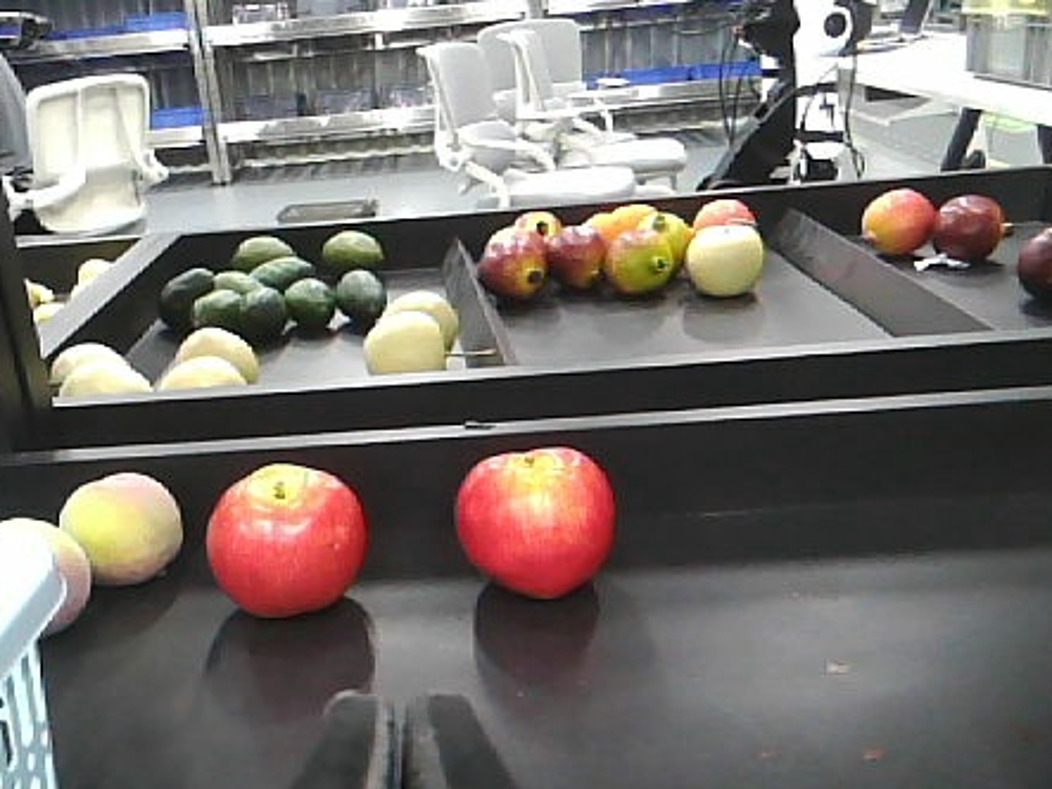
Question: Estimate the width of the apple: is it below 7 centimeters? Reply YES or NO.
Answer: NO.

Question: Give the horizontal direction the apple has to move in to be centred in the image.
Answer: Right.

